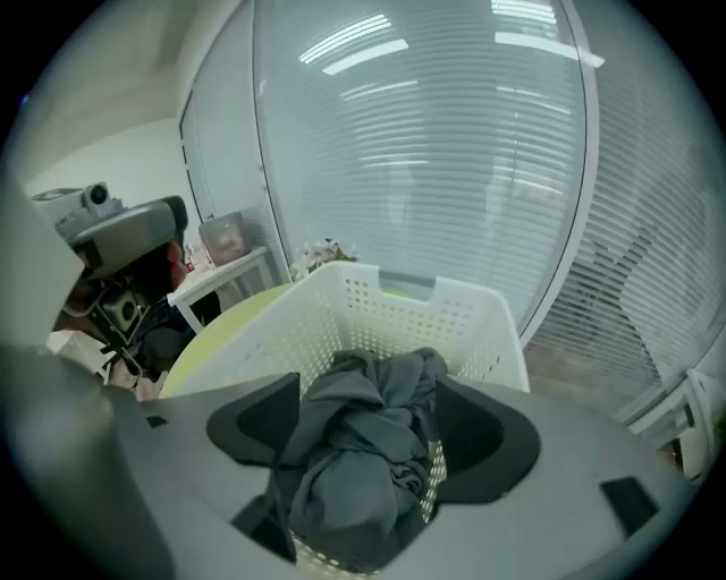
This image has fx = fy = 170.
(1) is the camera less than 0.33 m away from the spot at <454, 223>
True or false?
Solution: false
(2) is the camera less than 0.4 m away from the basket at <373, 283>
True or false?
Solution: true
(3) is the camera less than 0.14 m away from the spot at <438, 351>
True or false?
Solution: false
